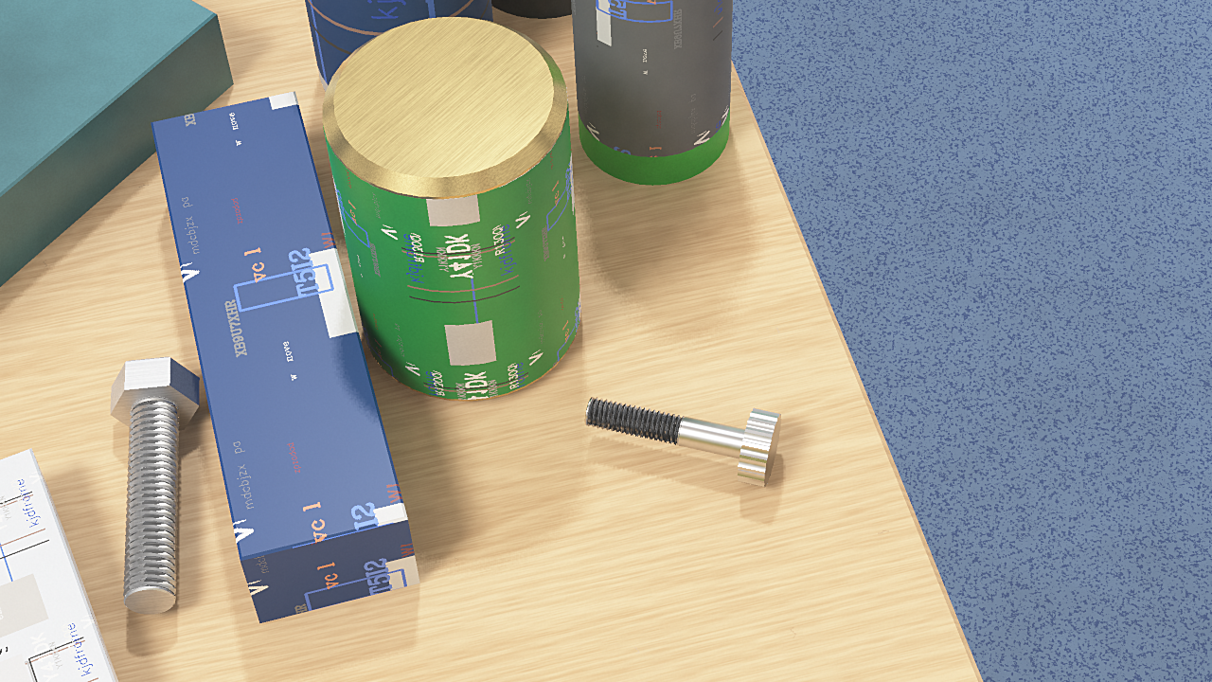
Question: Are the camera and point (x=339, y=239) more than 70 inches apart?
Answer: no

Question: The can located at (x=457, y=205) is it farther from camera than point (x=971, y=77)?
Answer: no

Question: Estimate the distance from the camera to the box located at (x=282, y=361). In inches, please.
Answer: about 26.8 inches

